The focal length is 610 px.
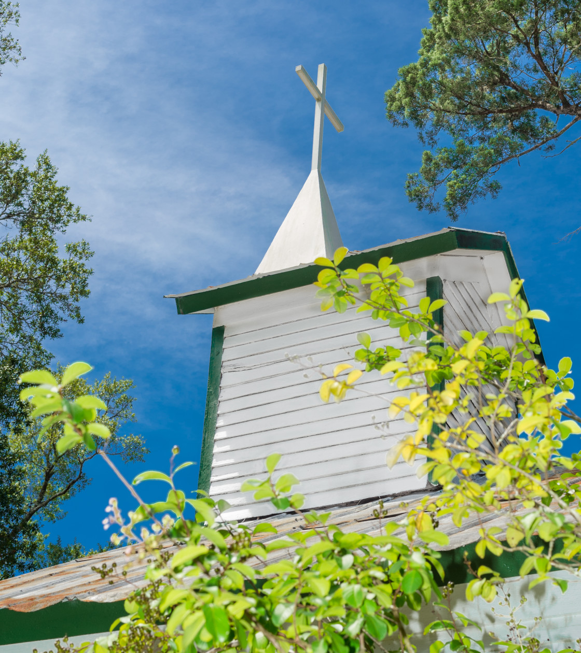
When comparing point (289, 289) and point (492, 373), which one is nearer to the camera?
point (492, 373)

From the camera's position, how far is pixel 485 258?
278 inches

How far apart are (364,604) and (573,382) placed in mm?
1989

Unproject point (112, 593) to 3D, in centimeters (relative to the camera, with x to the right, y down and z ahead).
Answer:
(-110, 165, 378)

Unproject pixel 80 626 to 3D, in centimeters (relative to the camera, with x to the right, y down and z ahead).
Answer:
(-125, 179, 363)

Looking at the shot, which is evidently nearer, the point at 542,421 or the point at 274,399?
the point at 542,421

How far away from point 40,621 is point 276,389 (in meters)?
3.42

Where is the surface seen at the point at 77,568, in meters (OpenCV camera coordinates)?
(-2.04, 2.32, 5.85)

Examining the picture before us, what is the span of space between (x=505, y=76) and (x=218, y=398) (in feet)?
49.7

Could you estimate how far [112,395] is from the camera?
24.7m

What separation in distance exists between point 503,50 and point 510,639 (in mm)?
17908

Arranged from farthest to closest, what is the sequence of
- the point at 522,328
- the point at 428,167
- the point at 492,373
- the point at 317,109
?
the point at 428,167 > the point at 317,109 > the point at 492,373 > the point at 522,328

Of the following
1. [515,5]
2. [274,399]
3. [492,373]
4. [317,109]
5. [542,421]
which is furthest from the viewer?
[515,5]

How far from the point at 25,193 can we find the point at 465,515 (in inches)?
766

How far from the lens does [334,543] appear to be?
7.54ft

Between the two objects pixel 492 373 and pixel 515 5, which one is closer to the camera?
pixel 492 373

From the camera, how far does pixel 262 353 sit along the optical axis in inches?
275

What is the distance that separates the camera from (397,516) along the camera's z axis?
13.8ft

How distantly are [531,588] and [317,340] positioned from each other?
12.7 feet

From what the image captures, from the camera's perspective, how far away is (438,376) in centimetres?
320

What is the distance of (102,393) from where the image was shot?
80.4 feet

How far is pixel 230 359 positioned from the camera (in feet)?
23.6

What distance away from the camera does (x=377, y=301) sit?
3.41 metres
